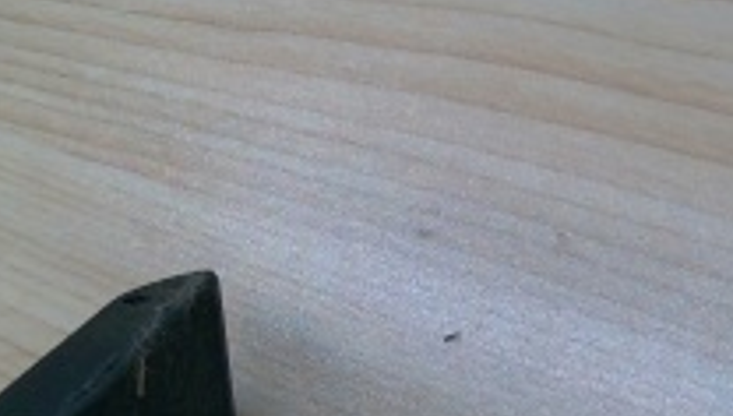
- How far apart, point to point, are the spot at pixel 375,252 and the spot at pixel 551,375 (inches)?
- approximately 1.2 in
- Estimate the real-world distance between the spot at pixel 93,216 and the spot at pixel 445,79. In inches, please.
- approximately 2.3 in
- How far away does the spot at pixel 551,375 sit from the point where this was shot (inches)?
- approximately 3.9 in
